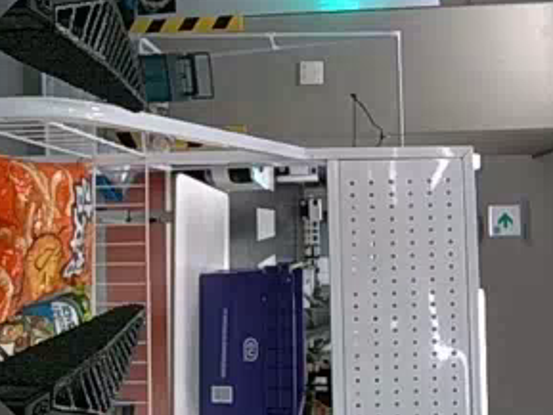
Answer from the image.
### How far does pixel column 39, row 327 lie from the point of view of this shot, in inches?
16.9in

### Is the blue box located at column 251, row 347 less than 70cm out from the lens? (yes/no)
no

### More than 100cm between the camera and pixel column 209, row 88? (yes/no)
yes

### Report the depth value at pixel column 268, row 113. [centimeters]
229.2cm

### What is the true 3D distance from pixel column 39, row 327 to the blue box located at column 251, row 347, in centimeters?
102.8cm

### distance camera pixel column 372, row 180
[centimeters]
53.6cm

